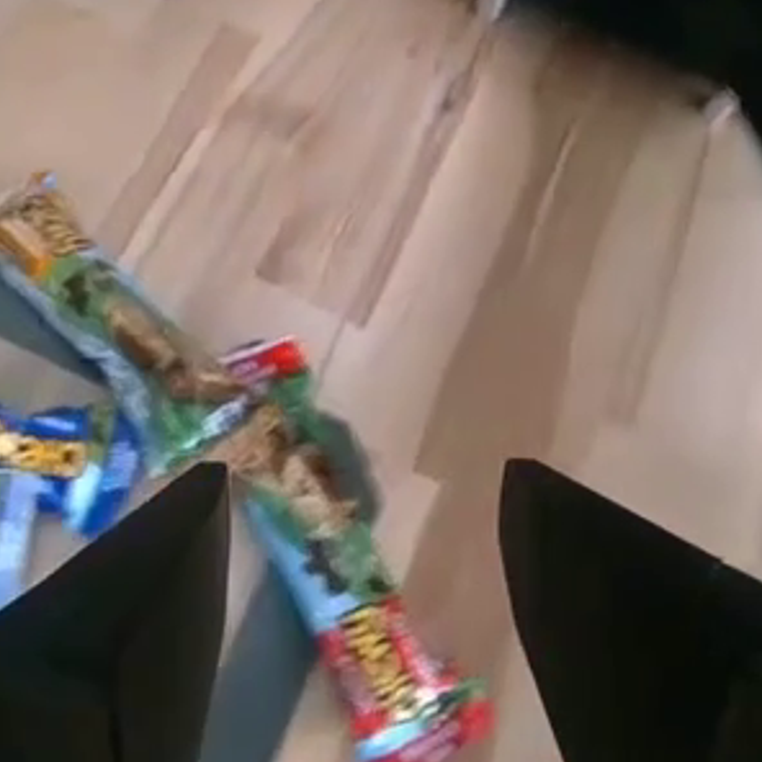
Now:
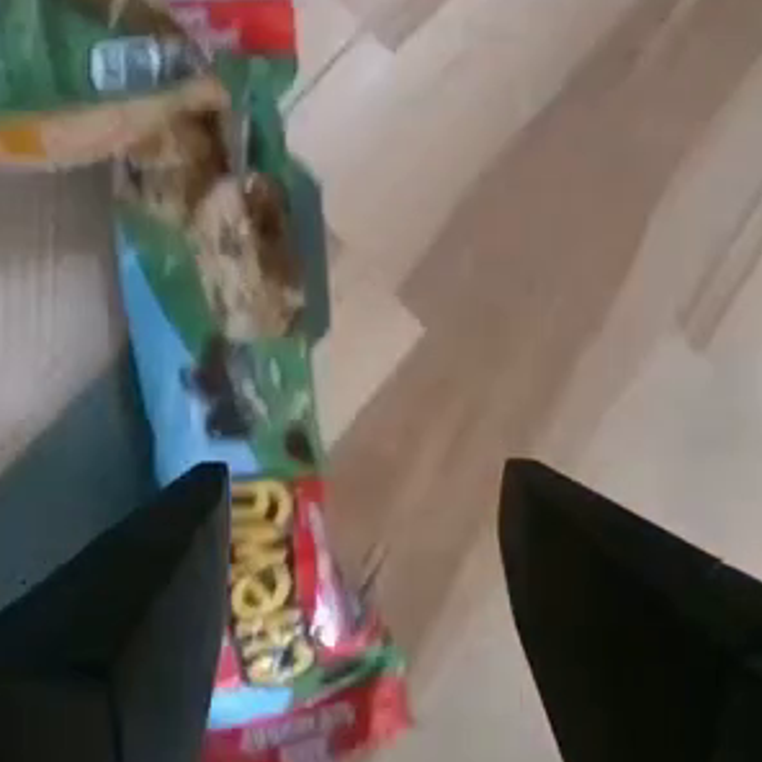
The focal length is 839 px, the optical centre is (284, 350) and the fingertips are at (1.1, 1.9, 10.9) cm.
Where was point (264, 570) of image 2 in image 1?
[379, 657]
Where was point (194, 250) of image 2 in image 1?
[289, 497]
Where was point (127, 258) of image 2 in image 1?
[256, 510]
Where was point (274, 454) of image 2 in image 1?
[365, 593]
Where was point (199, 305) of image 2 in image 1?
[299, 525]
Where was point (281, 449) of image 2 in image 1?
[368, 589]
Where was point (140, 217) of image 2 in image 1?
[255, 487]
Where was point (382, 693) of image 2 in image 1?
[472, 709]
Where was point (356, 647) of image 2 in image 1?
[450, 686]
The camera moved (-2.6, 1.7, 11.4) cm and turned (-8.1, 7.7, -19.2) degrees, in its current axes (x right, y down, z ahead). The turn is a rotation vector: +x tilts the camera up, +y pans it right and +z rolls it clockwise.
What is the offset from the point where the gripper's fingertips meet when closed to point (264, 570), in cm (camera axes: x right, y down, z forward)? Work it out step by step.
Same point in image 1: (379, 657)
Lens distortion: small
With the camera's turn undone = (379, 657) rotated by (8.1, -7.7, 19.2) degrees = (183, 526)
Disparity in x = 183 - 264 = -81 px
Pixels from centre = 183 - 284 = -101 px
Depth = (focal length × move right - pixels from centre × move ahead) / disparity = (839 × (-2.6) - (-101) × 11.4) / (-81) = (-2181.4 - (-1151.4)) / (-81) = -1030 / (-81) = 12.7 cm
Right of the camera = (x - centre x) × depth / focal length = (264 - 284) × 12.7 / 839 = -0.3 cm
Down from the camera = (y - centre y) × depth / focal length = (570 - 350) × 12.7 / 839 = 3.3 cm
Offset = (right, down, depth) - fingertips = (-0.3, 3.3, 12.7) - (1.1, 1.9, 10.9) = (-1.4, 1.4, 1.8) cm
Would closing now pinch that exact spot? no
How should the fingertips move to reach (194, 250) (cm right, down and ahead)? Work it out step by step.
Same point in image 1: (289, 497)
Lens distortion: small
With the camera's turn undone = (289, 497) rotated by (8.1, -7.7, 19.2) degrees = (149, 355)
Disparity in y = 355 - 250 = 105 px
Pixels from centre = 355 - 350 = 5 px
Depth = (focal length × move down - pixels from centre × move ahead) / disparity = (839 × 1.7 - 5 × 11.4) / 105 = (1426.3 - 57) / 105 = 1369.3 / 105 = 13.0 cm
Right of the camera = (x - centre x) × depth / focal length = (194 - 284) × 13.0 / 839 = -1.4 cm
Down from the camera = (y - centre y) × depth / focal length = (250 - 350) × 13.0 / 839 = -1.5 cm
Offset = (right, down, depth) - fingertips = (-1.4, -1.5, 13.0) - (1.1, 1.9, 10.9) = (-2.5, -3.4, 2.1) cm
Would closing now pinch that exact spot? no
